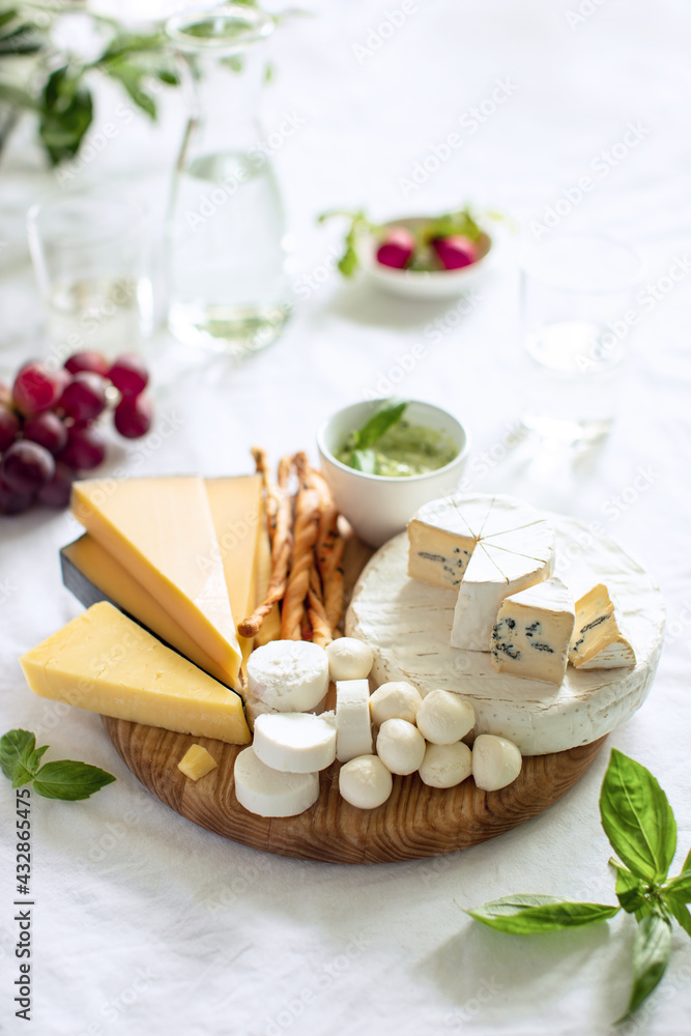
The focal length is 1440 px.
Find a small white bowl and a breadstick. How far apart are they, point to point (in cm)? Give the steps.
Small white bowl: at (382, 491), depth ≈ 79.4 cm
Breadstick: at (301, 552), depth ≈ 80.2 cm
Offset across the image ≈ 5.6 cm
Depth offset = 80.2 − 79.4 = 0.8 cm
Total distance = √(offset across the image² + depth offset²) = √(5.6² + 0.8²) = 5.7 cm
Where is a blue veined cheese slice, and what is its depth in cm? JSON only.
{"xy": [466, 530], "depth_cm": 73.6}
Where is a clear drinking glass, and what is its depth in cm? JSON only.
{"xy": [577, 334], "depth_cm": 93.0}
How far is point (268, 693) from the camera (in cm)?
69.4
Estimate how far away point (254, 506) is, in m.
0.823
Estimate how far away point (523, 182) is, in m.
1.244
